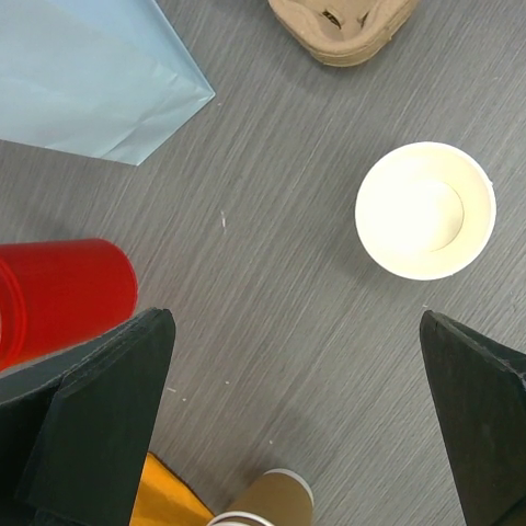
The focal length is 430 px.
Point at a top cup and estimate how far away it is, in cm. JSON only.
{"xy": [425, 203], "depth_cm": 35.8}
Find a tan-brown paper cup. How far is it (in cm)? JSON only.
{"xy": [278, 499], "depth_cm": 36.9}
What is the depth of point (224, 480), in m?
0.45
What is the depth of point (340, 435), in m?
0.41
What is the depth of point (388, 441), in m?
0.39
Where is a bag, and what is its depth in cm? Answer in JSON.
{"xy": [83, 77], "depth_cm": 29.1}
